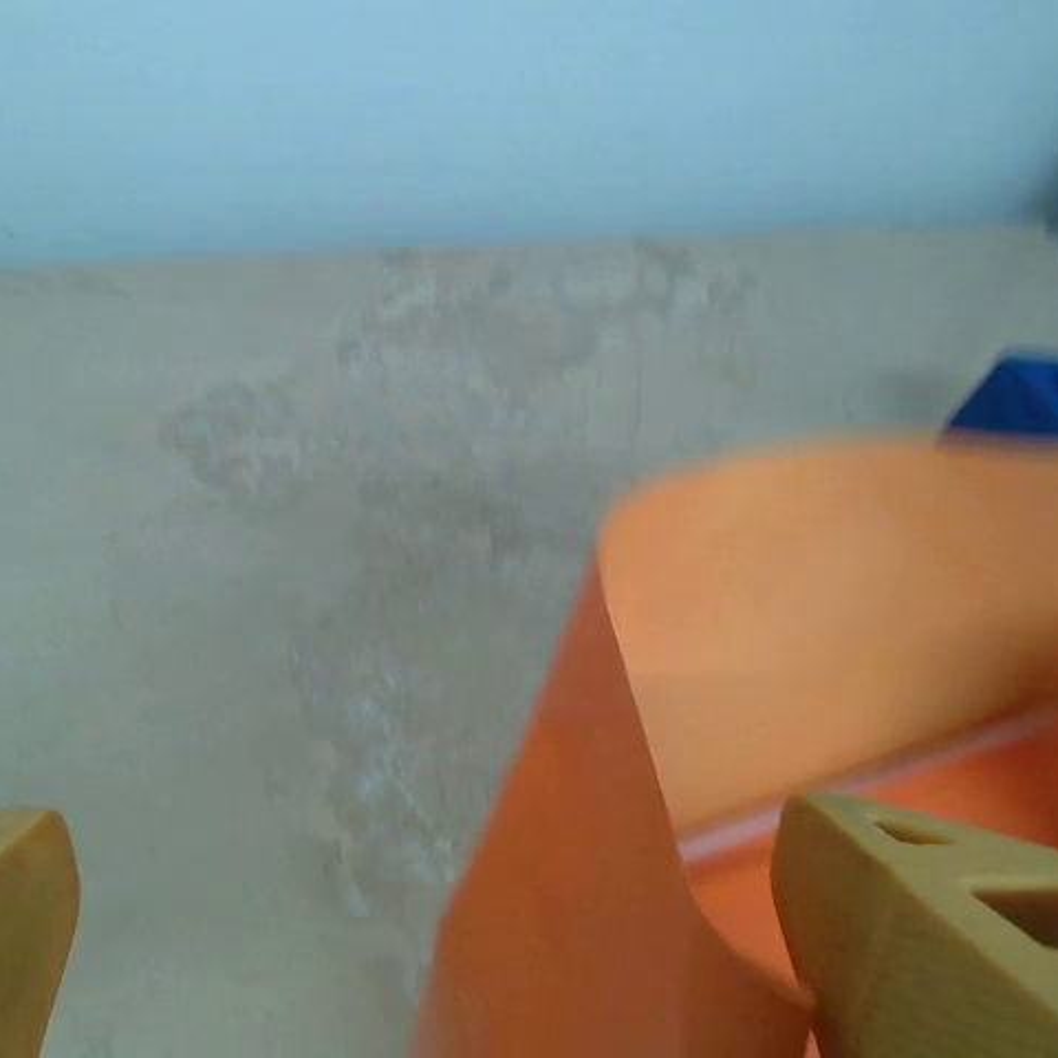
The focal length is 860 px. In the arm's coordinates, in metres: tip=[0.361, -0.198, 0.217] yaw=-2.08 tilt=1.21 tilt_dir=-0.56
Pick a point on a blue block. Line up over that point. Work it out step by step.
Blue block: pixel (1032, 395)
Where the gripper would land: below the picture
Gap right in the picture ≈ 0.303 m
Gap up in the picture ≈ 0.272 m
Picture right, in the arm's axes = (cos(yaw), sin(yaw)) = (cos(-2.08), sin(-2.08)) = (-0.487, -0.873)
Picture up, in the arm's axes = (-sin(yaw), cos(yaw)) = (0.873, -0.487)
Move = gap right · picture right + gap up · picture up = 0.303 · (-0.487, -0.873) + 0.272 · (0.873, -0.487) = (0.090, -0.397) m
Target = tip + move = (0.361, -0.198) + (0.090, -0.397) = (0.451, -0.595) m
Distance to move = √(0.090² + (-0.397)²) = 0.407 m
Already lined up (within 0.02 m)? 0.407 ≥ 0.02, so no
